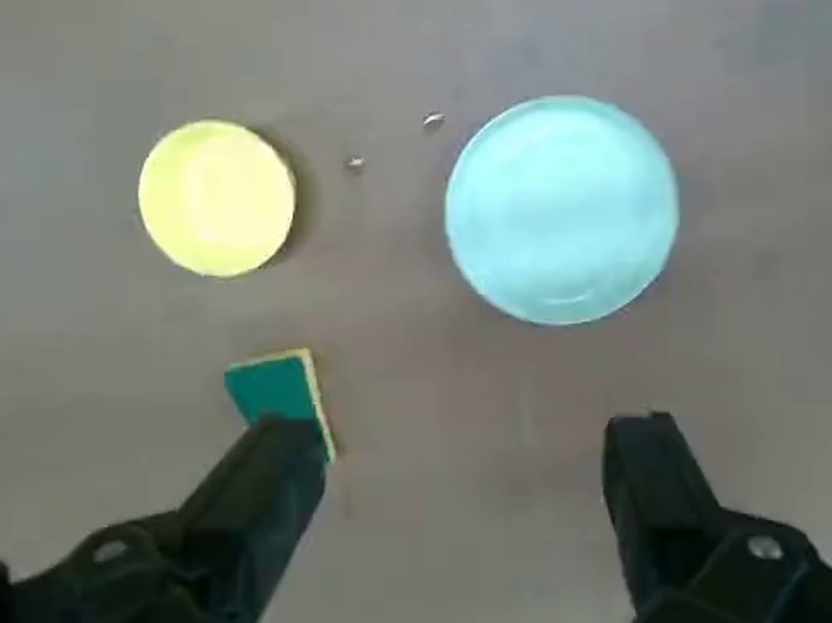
(1) Let's figure out how wide the mint-green plate at (560, 202) is. In centimeters, please.
Solution: 18.5 cm
(2) Estimate the real-world distance between the sponge at (271, 384) and the yellow dish at (218, 187). In centimeters, please.
Solution: 17.1 cm
(3) How about the yellow dish at (218, 187), does it exceed 5.5 cm across? True or false?
Solution: true
